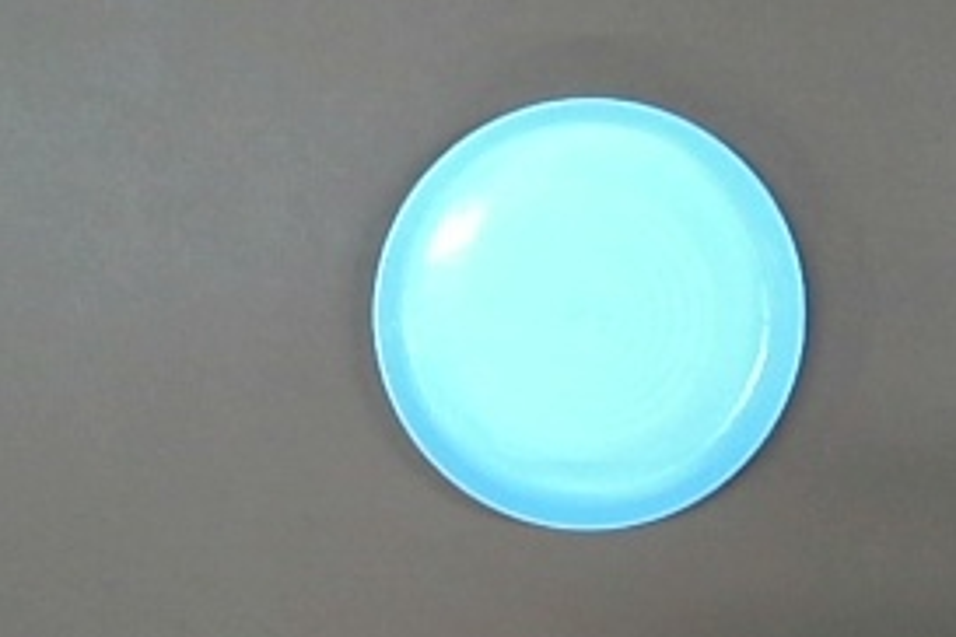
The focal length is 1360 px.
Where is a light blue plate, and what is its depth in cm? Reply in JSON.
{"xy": [593, 288], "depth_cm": 59.7}
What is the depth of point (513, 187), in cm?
59.2
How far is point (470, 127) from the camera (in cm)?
59.8
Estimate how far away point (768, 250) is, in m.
0.589
